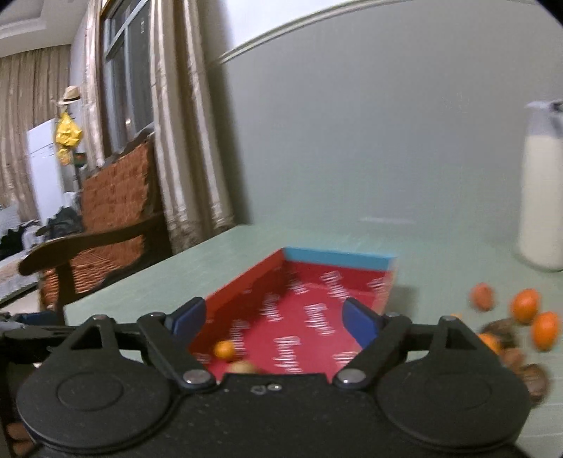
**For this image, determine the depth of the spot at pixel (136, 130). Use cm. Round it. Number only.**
134

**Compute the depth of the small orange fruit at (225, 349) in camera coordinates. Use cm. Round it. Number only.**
24

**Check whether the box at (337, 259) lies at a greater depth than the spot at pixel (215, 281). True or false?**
False

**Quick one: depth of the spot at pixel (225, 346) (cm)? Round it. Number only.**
25

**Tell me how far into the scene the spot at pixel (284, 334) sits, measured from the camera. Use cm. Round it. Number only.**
28

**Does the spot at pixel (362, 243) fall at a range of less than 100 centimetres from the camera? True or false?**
True

